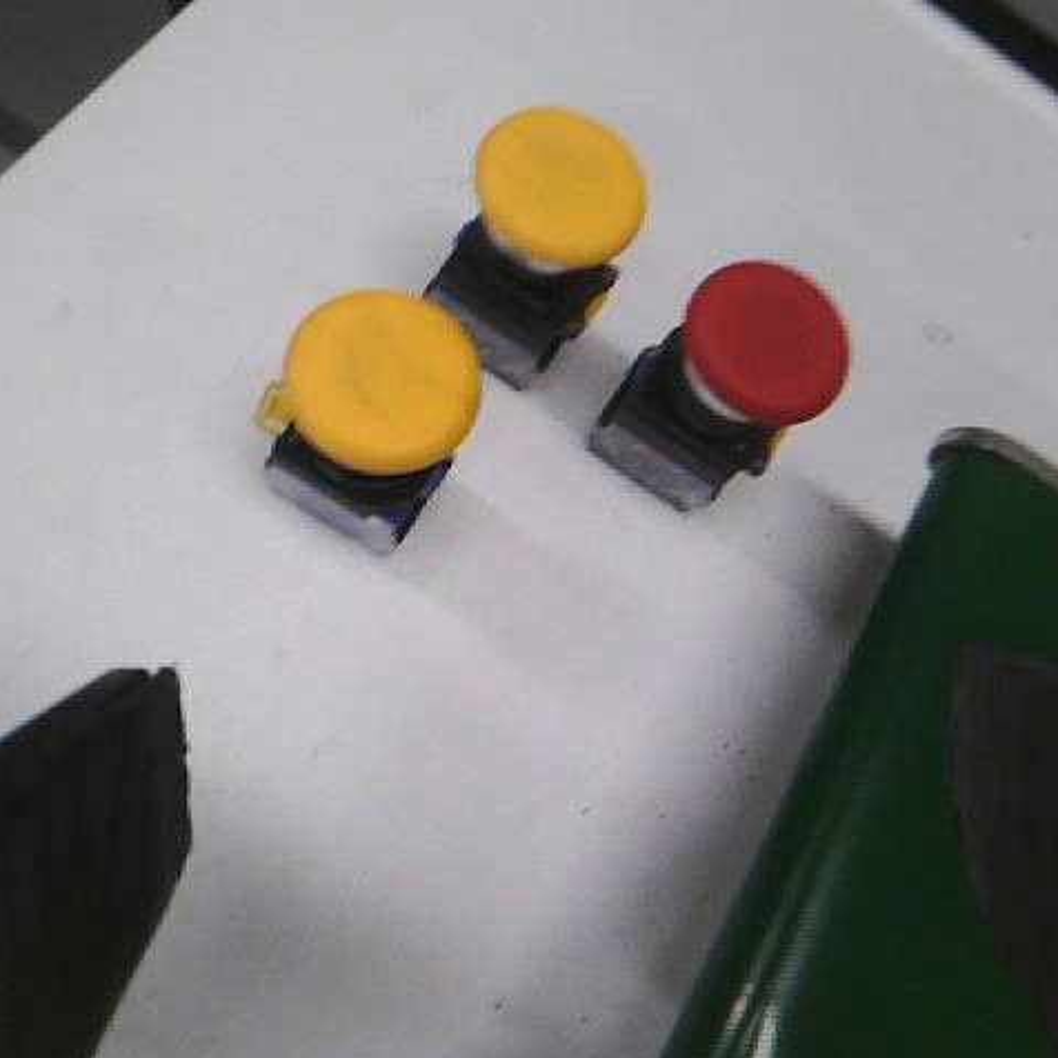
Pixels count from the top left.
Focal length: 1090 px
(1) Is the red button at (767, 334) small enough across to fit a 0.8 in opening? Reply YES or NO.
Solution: NO.
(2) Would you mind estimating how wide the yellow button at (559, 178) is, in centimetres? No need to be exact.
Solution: Approx. 4 cm.
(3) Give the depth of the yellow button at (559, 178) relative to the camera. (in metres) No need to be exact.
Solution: Approx. 0.24 m.
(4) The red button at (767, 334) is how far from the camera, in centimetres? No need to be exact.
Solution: Approx. 24 cm.
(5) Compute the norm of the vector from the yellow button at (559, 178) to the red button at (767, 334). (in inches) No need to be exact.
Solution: Approx. 2 in.
